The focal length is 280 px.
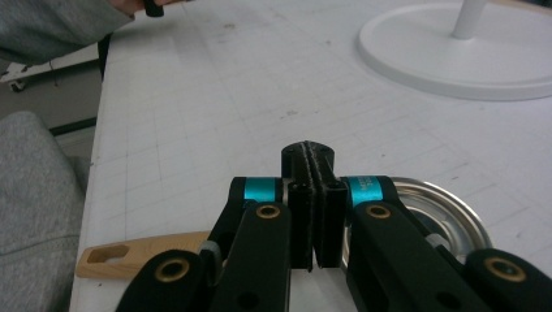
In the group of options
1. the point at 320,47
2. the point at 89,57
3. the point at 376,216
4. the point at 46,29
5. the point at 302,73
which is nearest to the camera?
the point at 376,216

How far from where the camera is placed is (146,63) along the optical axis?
0.345 meters

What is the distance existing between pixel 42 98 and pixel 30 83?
0.293 m

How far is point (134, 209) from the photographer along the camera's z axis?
0.596 ft

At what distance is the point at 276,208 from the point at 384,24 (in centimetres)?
33.3

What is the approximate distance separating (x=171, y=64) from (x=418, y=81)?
266 mm

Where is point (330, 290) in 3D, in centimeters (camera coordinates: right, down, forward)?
(2.6, 6.4, 13.2)

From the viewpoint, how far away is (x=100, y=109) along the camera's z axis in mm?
276

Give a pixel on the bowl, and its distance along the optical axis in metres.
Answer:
(441, 215), 0.146 metres

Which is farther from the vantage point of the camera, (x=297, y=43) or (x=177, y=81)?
(x=297, y=43)

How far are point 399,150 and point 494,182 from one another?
0.056m

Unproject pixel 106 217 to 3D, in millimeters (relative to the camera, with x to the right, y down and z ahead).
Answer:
(-108, 40, 180)

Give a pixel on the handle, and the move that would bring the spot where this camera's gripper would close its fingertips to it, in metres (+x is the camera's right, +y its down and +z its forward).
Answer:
(137,256), offset (-0.079, 0.045, 0.029)

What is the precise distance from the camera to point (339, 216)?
73mm

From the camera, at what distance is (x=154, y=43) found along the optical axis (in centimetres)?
38.7

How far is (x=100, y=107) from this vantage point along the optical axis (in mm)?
280

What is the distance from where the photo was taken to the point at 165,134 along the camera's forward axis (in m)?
0.237

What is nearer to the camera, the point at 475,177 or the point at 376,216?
the point at 376,216

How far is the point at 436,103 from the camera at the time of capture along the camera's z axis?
0.752 ft
